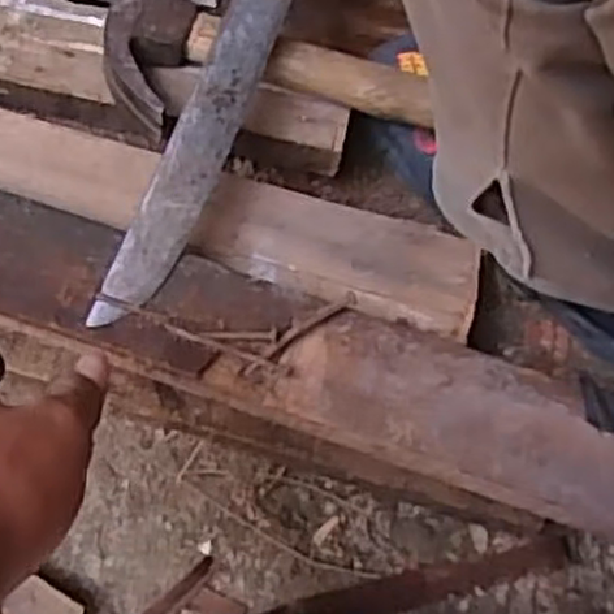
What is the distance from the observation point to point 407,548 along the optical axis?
1.759 ft

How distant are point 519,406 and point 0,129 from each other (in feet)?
1.014

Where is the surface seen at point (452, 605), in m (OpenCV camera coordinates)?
(0.072, 0.152, 0.530)

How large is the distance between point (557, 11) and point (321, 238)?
0.287 metres

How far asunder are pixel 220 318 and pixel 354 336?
66 mm

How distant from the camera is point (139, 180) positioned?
0.518 meters

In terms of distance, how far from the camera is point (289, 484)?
0.532 m

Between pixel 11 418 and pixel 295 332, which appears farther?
pixel 295 332

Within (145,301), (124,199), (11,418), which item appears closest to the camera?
(11,418)

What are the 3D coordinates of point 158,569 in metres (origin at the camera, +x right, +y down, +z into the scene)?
(-0.078, 0.134, 0.505)

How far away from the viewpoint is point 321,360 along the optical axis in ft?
1.564

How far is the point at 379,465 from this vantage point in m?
0.503

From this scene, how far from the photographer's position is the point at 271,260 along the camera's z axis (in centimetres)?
52.0

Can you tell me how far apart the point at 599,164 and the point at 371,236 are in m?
0.214

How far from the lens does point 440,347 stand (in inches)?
19.21

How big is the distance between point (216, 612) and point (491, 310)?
0.233 metres

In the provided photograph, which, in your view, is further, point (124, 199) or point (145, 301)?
point (124, 199)

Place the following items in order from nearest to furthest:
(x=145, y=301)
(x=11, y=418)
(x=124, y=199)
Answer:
(x=11, y=418), (x=145, y=301), (x=124, y=199)

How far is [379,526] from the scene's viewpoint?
1.765ft

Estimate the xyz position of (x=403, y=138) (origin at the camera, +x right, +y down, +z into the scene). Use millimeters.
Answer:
(56, -100, 568)

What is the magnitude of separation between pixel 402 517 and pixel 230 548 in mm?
95

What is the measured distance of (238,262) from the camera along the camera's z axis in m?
0.517
